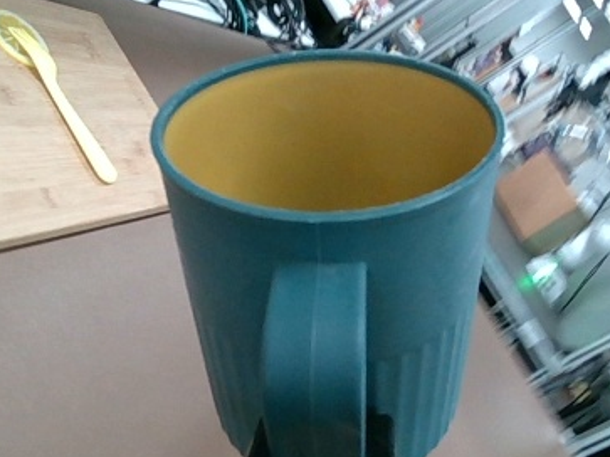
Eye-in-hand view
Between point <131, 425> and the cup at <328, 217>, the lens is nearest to the cup at <328, 217>.
